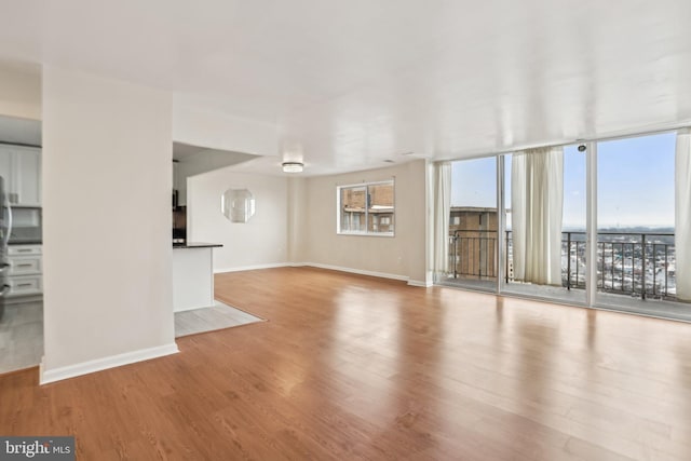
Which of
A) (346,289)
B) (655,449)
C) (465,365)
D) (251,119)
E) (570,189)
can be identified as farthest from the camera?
(346,289)

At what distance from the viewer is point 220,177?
26.7ft

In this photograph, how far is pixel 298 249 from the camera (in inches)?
377

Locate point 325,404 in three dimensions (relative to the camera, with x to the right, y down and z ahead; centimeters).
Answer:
(-13, 116, 233)

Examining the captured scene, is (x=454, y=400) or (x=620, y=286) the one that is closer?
(x=454, y=400)

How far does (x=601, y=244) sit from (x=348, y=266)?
199 inches

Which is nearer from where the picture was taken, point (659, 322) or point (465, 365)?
point (465, 365)

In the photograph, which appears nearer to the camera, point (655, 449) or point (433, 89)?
point (655, 449)

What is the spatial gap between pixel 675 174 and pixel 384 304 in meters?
3.94

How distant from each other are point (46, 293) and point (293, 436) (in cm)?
217

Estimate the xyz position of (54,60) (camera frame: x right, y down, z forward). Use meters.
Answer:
(-2.11, -1.23, 2.54)

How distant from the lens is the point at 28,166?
507 cm

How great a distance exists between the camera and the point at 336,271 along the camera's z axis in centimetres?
860

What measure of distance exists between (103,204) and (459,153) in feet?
17.0

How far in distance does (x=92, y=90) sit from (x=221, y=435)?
2.76m

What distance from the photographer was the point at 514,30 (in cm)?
211

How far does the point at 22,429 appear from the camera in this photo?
2006mm

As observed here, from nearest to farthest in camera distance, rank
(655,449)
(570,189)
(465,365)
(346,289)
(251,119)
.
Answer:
(655,449) < (465,365) < (251,119) < (570,189) < (346,289)

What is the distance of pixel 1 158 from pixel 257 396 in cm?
529

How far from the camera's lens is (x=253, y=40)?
223cm

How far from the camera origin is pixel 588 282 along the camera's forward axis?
494 cm

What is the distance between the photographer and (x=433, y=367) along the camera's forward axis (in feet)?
9.61

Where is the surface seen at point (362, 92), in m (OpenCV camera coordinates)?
(0.15, -1.25, 3.16)
